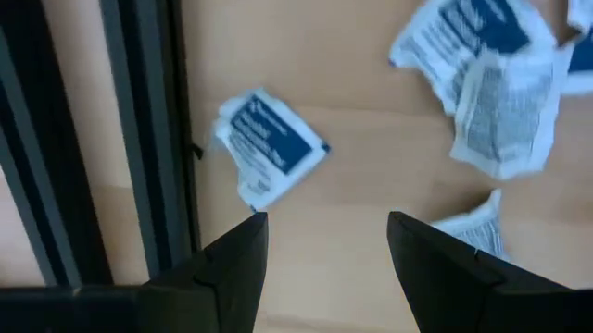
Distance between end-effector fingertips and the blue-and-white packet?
44 mm.
